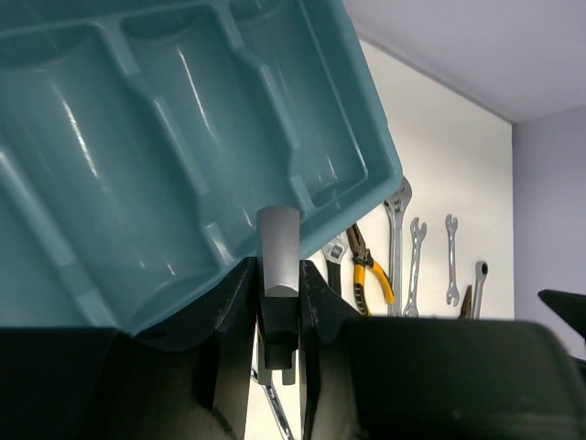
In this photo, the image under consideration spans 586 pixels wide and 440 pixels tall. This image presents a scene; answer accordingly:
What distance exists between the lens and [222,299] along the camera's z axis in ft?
0.32

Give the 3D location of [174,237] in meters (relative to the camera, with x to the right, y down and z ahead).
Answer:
(-0.116, 0.012, 0.359)

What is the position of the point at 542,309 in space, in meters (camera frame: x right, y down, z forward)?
(0.584, 0.193, 0.816)

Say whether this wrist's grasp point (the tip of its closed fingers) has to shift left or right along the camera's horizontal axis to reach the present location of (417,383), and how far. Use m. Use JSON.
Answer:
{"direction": "right", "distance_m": 0.017}

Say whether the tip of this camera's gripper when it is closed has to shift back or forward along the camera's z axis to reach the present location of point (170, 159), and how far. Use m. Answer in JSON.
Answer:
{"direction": "forward", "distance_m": 0.168}

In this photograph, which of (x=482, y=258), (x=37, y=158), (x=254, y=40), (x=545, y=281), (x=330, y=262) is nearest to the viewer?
(x=37, y=158)

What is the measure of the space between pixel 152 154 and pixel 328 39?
0.24 meters

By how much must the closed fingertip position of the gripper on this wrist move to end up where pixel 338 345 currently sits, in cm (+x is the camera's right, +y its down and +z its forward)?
(1.1, -0.3, -10.7)

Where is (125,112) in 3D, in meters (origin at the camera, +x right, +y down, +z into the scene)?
(-0.148, -0.102, 0.321)

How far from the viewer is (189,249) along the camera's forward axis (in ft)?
1.21

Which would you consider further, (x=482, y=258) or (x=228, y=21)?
(x=482, y=258)

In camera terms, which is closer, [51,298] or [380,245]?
[51,298]

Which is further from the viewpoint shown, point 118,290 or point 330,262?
point 330,262

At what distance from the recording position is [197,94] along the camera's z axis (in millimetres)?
382

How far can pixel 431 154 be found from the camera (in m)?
0.66

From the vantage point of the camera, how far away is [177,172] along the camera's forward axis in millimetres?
320

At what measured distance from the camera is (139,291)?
1.103 feet

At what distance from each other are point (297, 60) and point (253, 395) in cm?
41.0

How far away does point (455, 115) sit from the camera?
712 mm

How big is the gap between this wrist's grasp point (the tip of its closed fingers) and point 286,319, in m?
0.03

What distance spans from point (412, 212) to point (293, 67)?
0.32m

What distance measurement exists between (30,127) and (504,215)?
2.888 feet

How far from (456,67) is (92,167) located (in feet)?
2.07

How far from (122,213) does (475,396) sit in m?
0.35

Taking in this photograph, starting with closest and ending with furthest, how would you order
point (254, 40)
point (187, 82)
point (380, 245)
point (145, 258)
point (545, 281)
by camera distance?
point (145, 258)
point (187, 82)
point (254, 40)
point (380, 245)
point (545, 281)

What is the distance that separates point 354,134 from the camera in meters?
0.46

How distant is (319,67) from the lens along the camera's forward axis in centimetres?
43.8
